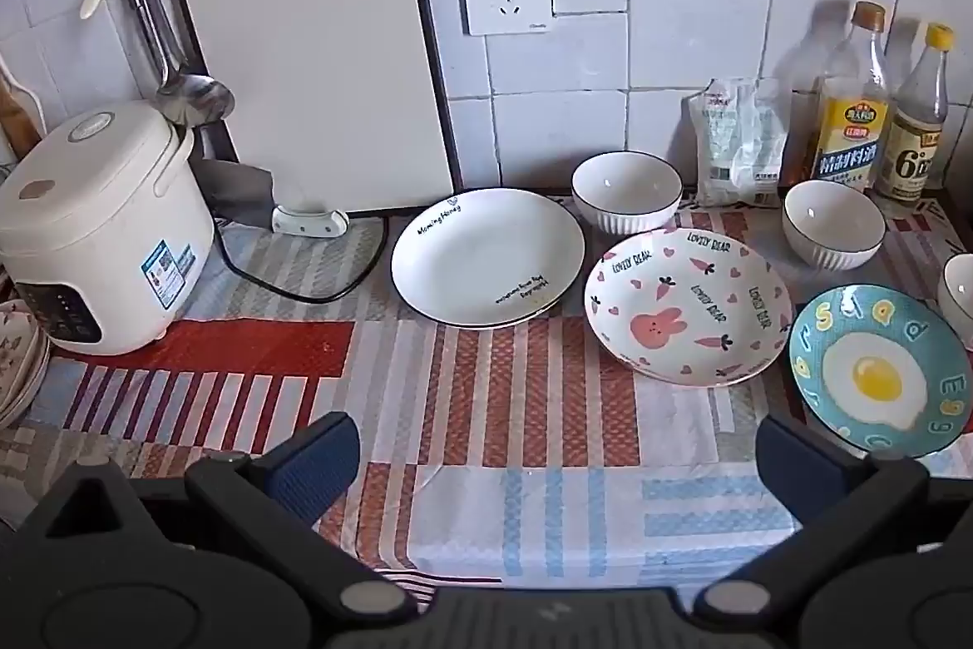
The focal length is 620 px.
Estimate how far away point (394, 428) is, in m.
0.526
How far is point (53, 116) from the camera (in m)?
0.637
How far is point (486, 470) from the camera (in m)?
0.495
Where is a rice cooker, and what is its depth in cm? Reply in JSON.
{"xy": [102, 223], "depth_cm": 48.4}
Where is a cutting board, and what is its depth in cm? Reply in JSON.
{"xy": [305, 9], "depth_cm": 55.9}
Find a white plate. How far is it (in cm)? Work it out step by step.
Pixel: (491, 257)
Endpoints: (392, 258), (583, 258)
Apparent size = 583 - 392 = 191 px
True size ≈ 20.1 cm
Distance from the camera = focal length · true size / apparent size = 620 · 20.1 / 191 = 65.2 cm
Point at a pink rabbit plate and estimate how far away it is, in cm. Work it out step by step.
Pixel: (684, 305)
Endpoints: (586, 283), (788, 329)
Apparent size = √((788 - 586)² + (329 - 283)²) = 207 px
True size ≈ 19.8 cm
Distance from the camera = focal length · true size / apparent size = 620 · 19.8 / 207 = 59.3 cm
